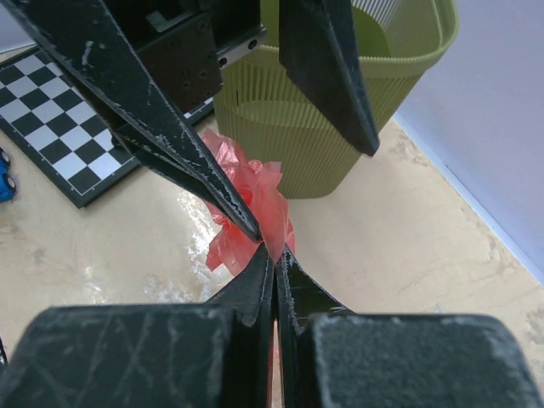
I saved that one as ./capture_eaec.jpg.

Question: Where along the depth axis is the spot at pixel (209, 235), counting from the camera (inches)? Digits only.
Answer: 19.8

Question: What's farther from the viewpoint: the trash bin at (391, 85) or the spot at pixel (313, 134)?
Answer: spot at pixel (313, 134)

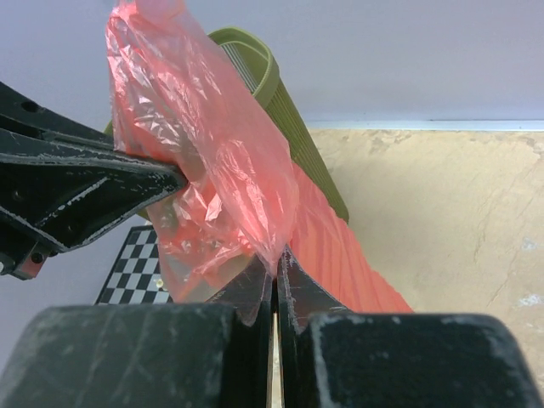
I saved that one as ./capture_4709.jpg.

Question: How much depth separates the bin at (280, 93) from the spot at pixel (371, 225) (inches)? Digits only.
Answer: 6.9

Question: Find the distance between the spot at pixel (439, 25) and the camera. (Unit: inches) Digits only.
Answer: 17.7

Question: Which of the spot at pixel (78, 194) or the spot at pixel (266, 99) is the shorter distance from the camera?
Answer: spot at pixel (78, 194)

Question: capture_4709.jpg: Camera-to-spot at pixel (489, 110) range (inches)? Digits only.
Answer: 20.6

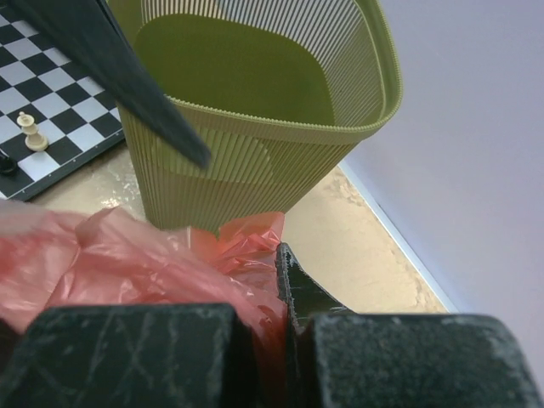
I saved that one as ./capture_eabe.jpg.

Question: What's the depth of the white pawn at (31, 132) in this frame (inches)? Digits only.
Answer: 16.4

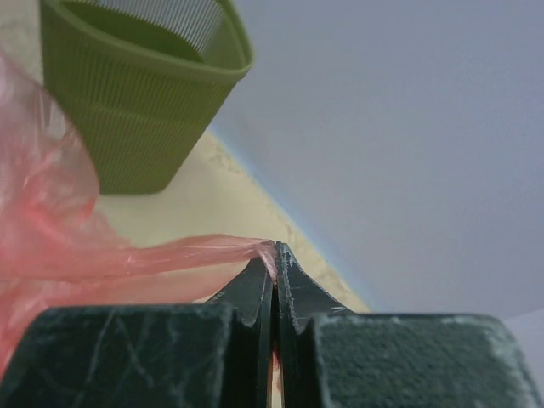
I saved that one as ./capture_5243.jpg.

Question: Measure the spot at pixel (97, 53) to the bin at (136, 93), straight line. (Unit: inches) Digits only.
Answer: 2.3

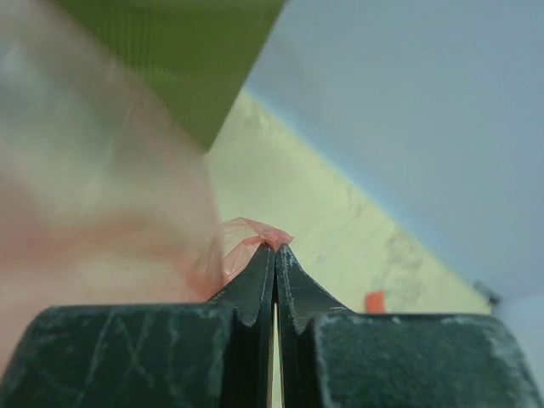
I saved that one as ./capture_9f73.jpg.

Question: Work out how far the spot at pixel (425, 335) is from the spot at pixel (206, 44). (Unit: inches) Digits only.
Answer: 13.3

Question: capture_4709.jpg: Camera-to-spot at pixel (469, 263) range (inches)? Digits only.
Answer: 16.8

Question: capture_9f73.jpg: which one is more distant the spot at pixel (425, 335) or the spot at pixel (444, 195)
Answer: spot at pixel (444, 195)

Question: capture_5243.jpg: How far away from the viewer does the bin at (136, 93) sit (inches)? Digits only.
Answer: 14.7

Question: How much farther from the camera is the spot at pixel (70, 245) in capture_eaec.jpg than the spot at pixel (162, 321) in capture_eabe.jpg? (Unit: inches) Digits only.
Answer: 17.3

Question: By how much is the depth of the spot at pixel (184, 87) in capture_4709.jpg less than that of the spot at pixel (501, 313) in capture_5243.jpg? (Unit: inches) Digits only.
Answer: 18.8

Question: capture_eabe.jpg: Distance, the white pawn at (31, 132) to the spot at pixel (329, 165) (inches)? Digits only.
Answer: 14.8

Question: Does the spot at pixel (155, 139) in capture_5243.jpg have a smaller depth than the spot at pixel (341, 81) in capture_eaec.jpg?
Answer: Nope.

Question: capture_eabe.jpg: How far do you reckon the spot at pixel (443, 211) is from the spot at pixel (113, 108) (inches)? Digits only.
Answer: 21.4

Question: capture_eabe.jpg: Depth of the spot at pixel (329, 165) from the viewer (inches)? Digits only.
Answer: 12.3

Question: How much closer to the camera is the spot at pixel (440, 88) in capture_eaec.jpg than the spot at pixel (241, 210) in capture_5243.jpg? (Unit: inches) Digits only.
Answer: 4.5

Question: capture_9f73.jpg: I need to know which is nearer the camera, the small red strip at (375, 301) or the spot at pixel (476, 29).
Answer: spot at pixel (476, 29)

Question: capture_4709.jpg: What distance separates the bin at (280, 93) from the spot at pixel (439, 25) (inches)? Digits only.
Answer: 10.6

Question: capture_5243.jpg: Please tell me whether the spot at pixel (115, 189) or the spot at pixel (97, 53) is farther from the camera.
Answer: spot at pixel (115, 189)

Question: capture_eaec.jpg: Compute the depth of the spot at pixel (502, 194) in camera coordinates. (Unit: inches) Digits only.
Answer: 22.2

